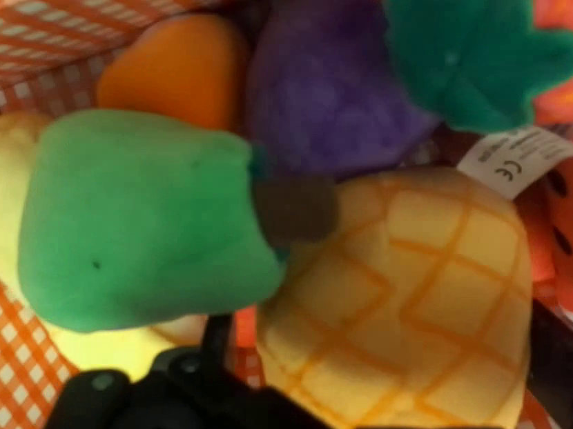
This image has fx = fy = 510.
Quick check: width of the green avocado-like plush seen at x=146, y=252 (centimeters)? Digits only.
5.6
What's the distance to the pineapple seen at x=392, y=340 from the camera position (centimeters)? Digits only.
12.0
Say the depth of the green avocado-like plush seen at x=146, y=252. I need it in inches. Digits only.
4.5
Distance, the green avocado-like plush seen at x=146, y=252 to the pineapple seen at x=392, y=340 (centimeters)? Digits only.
6.1
